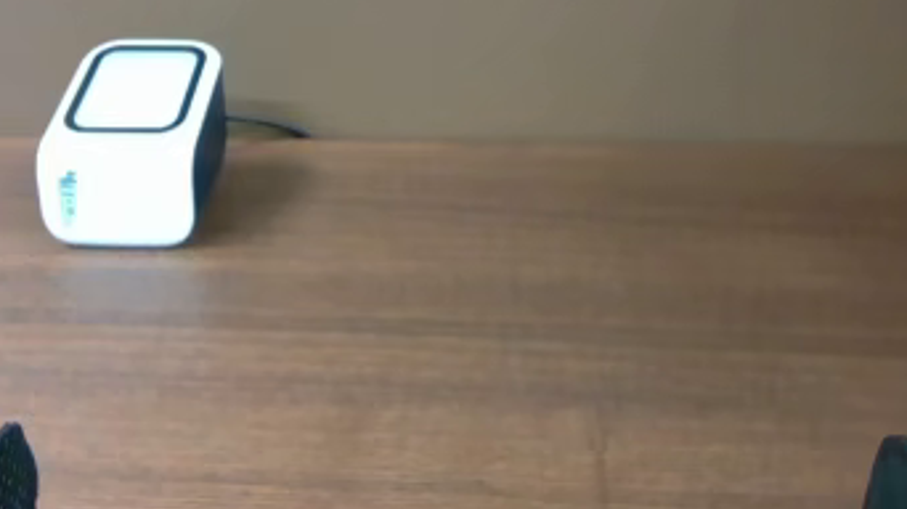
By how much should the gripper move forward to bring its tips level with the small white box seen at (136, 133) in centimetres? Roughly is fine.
38 centimetres in the pointing direction.
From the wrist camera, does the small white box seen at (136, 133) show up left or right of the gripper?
Confirmed: left.
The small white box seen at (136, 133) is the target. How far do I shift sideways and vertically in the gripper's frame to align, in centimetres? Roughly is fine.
The gripper should go 18 centimetres to the left and 12 centimetres down.
